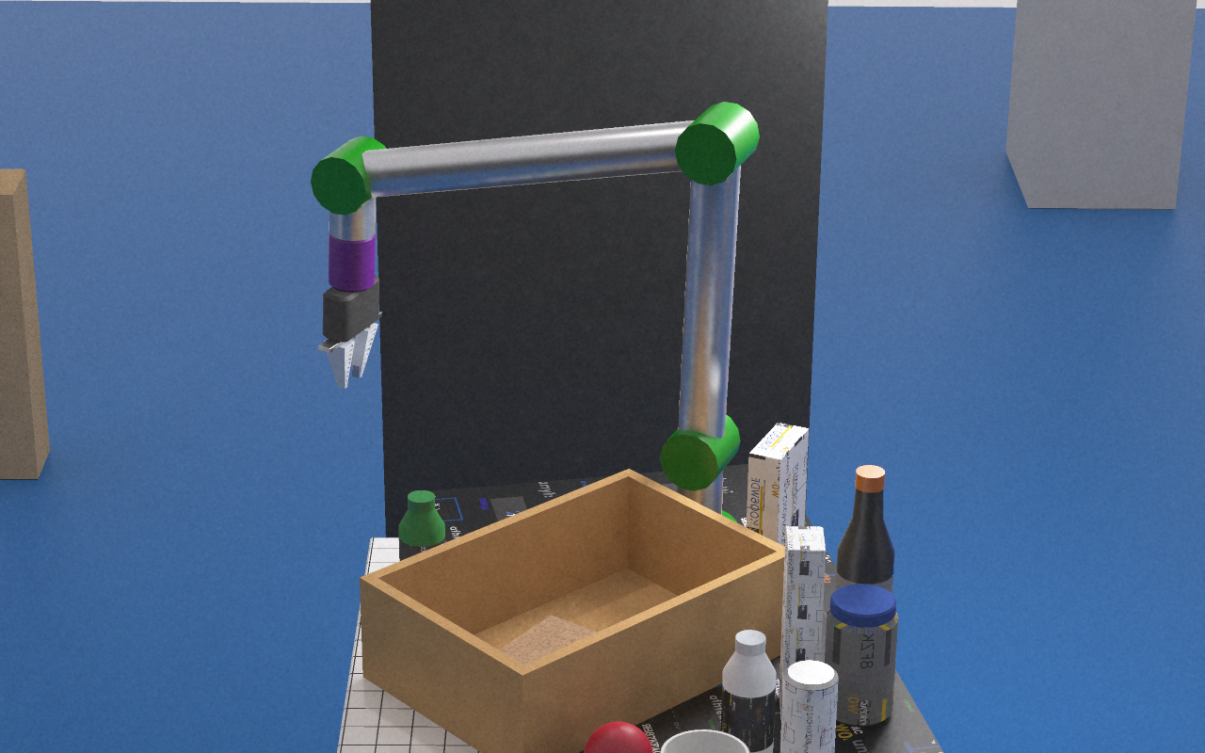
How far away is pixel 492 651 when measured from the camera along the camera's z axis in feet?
8.831

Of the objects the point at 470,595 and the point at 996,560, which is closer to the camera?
the point at 470,595

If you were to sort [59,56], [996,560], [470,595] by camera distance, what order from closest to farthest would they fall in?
[470,595] → [996,560] → [59,56]

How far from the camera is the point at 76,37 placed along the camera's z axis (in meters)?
7.087

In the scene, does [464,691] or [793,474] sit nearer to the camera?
[464,691]

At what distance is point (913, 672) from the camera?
4228 millimetres

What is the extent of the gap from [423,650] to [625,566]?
382mm

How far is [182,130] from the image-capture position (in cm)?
644.6

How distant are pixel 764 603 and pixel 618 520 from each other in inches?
9.72

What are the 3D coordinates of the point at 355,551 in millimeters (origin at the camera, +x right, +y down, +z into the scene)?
(-415, 293, 4570)

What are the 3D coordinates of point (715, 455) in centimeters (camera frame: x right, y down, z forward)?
(12.6, 8.8, 303.7)

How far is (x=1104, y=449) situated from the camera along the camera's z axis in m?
4.942

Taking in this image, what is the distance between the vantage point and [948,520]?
4.689 metres

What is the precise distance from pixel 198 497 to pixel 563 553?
185.6cm

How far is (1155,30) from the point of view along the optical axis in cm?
585.1

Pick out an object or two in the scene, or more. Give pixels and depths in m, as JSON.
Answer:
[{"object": "bottle", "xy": [749, 694], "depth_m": 2.694}, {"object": "jar", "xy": [862, 652], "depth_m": 2.751}]

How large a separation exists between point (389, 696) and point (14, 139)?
382.2 cm

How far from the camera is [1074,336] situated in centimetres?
539.9
